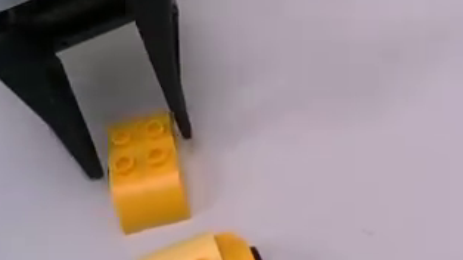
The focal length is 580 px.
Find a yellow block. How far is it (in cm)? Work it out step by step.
Pixel: (148, 192)
Opposite edges: (110, 180), (179, 166)
Apparent span = sqrt((179 - 110)^2 + (180 - 166)^2) = 70 px
Actual span: about 3.2 cm
Depth = focal length * actual span / apparent span = 580 * 3.2 / 70 = 26.5 cm
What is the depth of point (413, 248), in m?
0.256
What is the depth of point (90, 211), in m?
0.280
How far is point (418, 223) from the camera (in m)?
0.263
